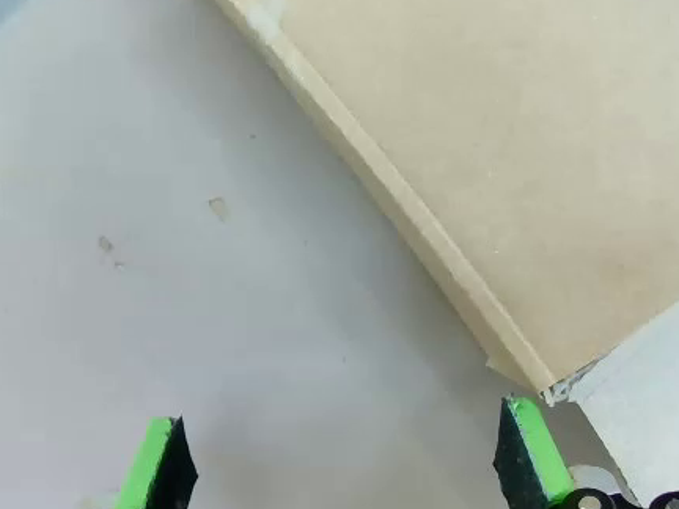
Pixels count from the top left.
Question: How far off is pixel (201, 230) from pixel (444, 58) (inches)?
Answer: approx. 6.1 inches

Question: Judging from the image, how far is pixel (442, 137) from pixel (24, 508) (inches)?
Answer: approx. 11.0 inches

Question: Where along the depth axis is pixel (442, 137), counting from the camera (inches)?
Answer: approx. 5.4 inches

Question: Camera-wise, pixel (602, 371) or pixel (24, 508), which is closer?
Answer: pixel (602, 371)

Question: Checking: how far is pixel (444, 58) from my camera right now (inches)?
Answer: approx. 5.4 inches

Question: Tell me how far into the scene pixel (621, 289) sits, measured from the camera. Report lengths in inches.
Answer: approx. 4.9 inches

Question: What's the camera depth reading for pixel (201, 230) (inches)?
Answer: approx. 10.1 inches

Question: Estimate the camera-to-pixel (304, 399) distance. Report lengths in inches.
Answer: approx. 9.5 inches

